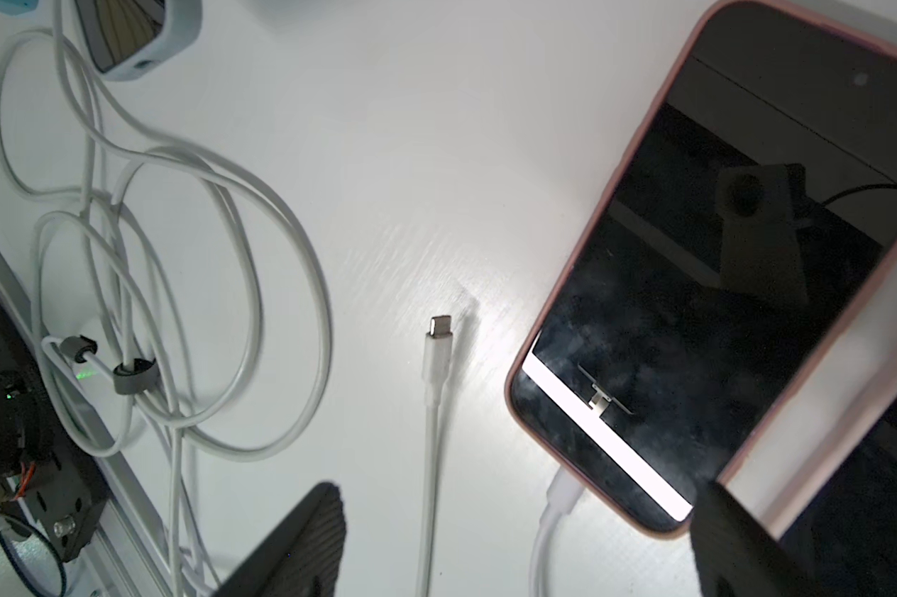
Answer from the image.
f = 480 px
Left or right of the gripper: the pink-cased phone at (x=751, y=257)?
right
If the gripper moves 3 centimetres in the direction it points, is it still short of the pink-cased phone at (x=751, y=257), or not? Reply YES or NO.
YES
wrist cam: the pink-cased phone at (x=751, y=257) above or below the jaws' center line, how far
Answer in centimeters.
2.1 centimetres up
